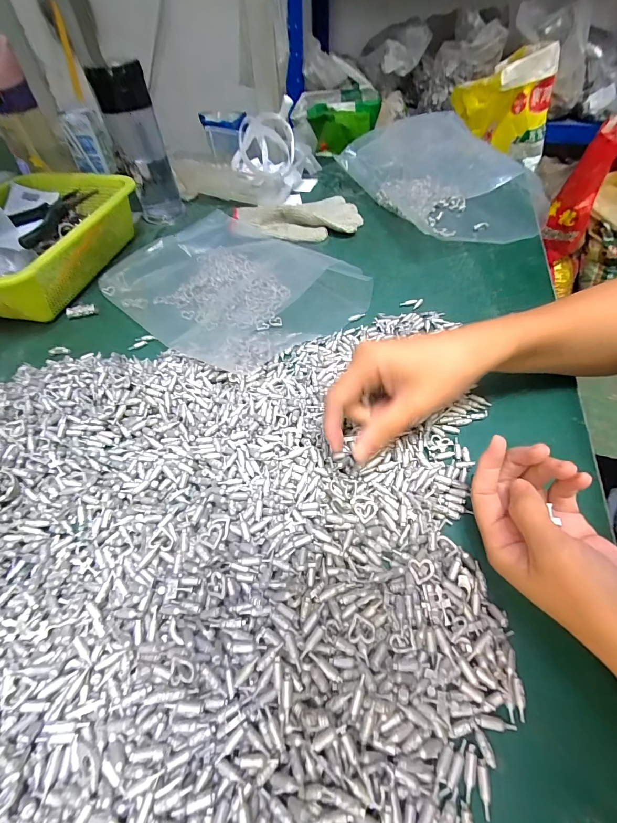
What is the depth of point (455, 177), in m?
0.449
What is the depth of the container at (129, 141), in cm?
51.2
